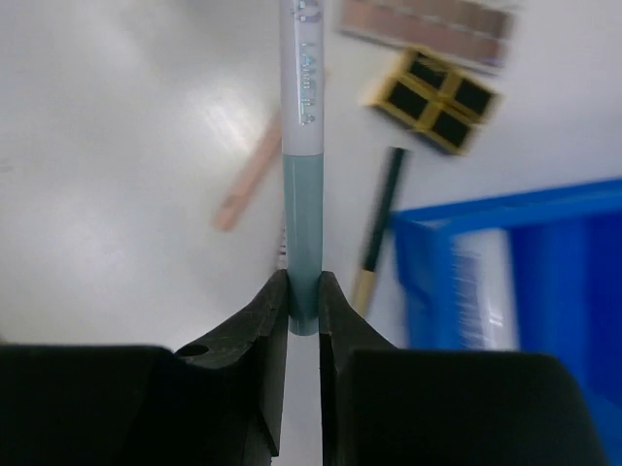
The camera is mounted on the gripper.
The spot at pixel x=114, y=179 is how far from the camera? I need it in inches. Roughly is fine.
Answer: 10 in.
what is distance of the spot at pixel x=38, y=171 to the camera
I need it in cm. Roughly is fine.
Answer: 25 cm.
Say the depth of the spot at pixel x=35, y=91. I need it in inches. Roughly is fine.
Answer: 9 in.
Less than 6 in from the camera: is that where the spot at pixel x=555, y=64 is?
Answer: No.
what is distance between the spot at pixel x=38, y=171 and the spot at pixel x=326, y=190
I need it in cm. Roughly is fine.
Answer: 19 cm.
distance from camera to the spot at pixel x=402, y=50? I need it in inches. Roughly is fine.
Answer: 11 in.
